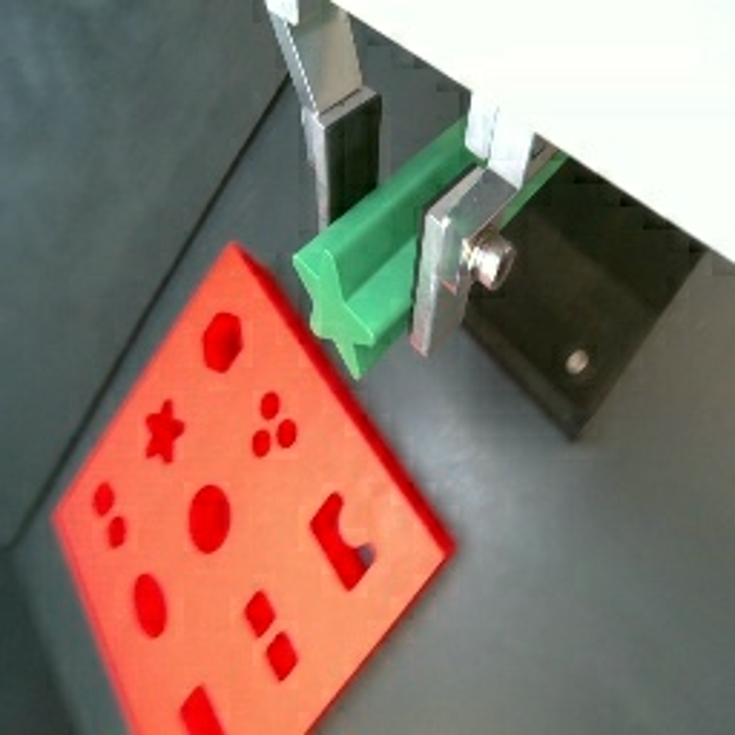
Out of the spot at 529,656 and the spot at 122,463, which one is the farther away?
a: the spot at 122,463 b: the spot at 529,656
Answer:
a
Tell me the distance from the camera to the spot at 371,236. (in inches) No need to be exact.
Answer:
5 inches
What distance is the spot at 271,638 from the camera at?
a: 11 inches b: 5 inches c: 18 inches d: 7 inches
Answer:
a
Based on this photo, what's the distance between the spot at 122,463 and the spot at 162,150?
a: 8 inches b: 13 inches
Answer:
a
